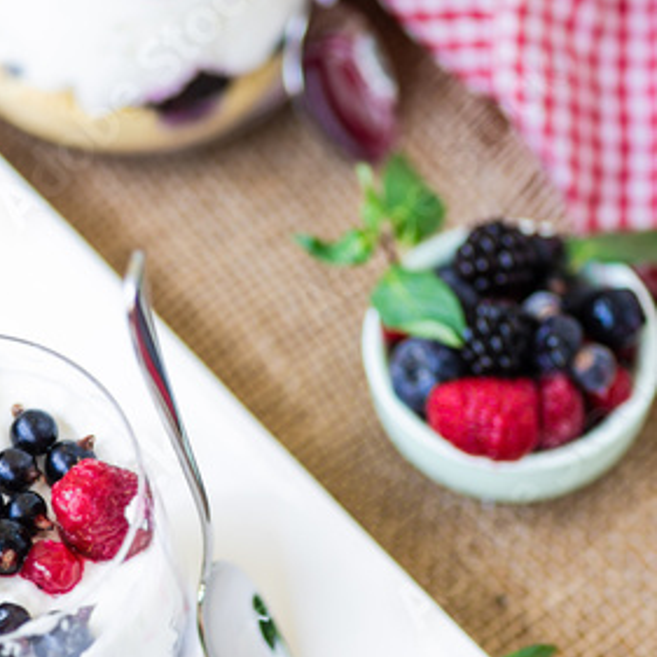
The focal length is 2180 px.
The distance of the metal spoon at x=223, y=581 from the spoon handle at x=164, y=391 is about 5.3 cm.
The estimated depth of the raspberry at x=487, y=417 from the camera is 55.8 cm.
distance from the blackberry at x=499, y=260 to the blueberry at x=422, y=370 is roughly 3.5 cm
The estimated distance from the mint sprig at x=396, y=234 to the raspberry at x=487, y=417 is 5.8 cm.
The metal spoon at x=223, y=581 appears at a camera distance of 54.0 cm.
